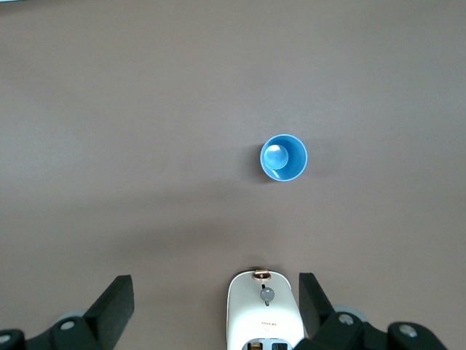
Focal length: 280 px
[request] Is it an upward or downward move in the gripper's image to point at the toaster at <266, 314>?
[reply] Down.
[request] The toaster at <266, 314> sits on which side of the fingers, left or right?
[reply] Right.
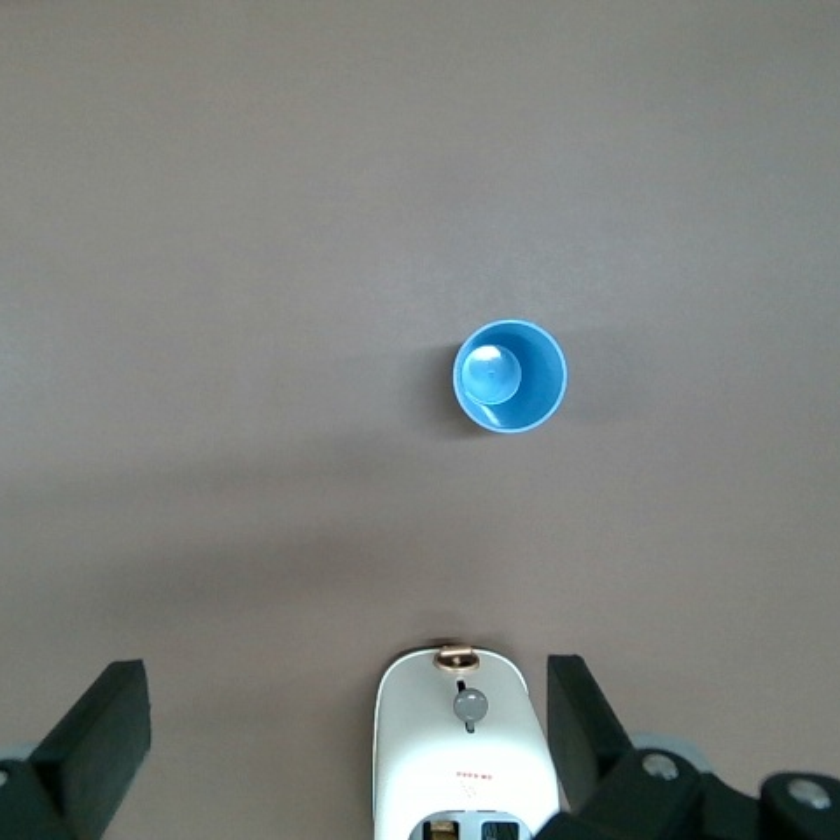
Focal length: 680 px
[request] Is it an upward or downward move in the gripper's image to point at the toaster at <462, 755>?
[reply] Down.
[request] The toaster at <462, 755> sits on which side of the fingers, left or right?
[reply] Right.
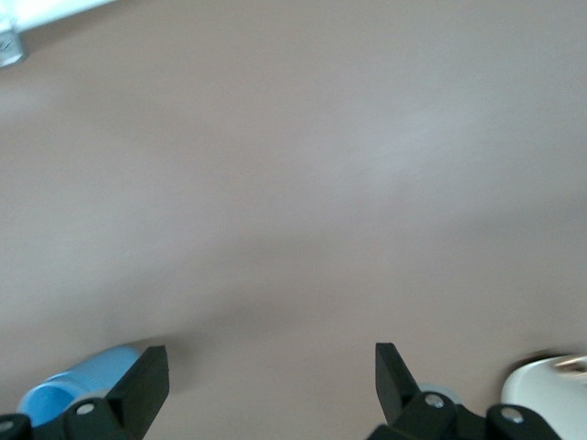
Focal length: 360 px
[request] Is it an upward or downward move in the gripper's image to point at the cup at <65, 390>?
[reply] Down.
[request] The cup at <65, 390> sits on which side of the fingers, left or right?
[reply] Left.
